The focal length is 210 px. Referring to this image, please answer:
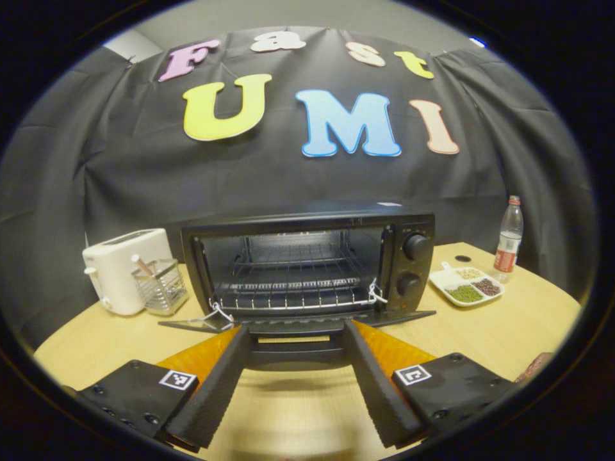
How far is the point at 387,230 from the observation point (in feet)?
0.861

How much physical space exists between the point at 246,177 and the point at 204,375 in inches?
24.73

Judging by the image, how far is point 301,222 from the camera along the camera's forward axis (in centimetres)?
24.9

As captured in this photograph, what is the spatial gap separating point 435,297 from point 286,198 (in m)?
0.519

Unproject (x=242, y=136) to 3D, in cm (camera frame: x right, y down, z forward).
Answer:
(-20.7, -35.7, 58.6)

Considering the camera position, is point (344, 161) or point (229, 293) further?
point (344, 161)

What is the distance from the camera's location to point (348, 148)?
632mm

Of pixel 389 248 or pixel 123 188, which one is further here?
pixel 123 188

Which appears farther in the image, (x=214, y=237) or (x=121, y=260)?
(x=121, y=260)

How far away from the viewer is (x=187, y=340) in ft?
0.855

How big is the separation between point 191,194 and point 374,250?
1.942ft

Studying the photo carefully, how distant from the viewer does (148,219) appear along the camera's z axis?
0.576 meters

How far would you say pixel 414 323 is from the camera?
0.287m

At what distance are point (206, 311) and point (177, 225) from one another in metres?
0.460

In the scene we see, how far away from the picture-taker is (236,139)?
58.4 centimetres

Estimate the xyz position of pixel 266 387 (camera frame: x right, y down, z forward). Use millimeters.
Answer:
(-44, 220, 177)

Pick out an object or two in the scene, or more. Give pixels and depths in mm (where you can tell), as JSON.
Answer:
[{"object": "oven door", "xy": [296, 323]}, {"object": "wire rack", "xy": [289, 291]}, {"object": "clear holder", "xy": [159, 285]}, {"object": "white toaster", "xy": [119, 268], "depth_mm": 274}, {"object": "bottle", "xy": [510, 234]}]

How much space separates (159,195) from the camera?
1.873 feet
